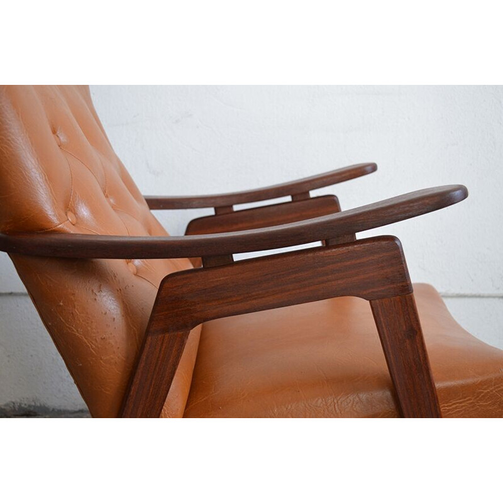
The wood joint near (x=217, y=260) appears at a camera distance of one hundred nine centimetres.
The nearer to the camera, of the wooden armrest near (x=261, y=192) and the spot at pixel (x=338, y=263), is the spot at pixel (x=338, y=263).
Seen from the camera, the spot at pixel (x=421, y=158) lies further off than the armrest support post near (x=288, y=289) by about one hundred three centimetres.
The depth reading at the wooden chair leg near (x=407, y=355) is one hundred eight centimetres.
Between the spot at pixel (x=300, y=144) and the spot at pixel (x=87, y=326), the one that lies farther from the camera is the spot at pixel (x=300, y=144).
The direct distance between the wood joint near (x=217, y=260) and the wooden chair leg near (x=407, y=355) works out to twenty-seven centimetres.
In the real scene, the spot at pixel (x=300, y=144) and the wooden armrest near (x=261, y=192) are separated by forty-one centimetres, point to point.
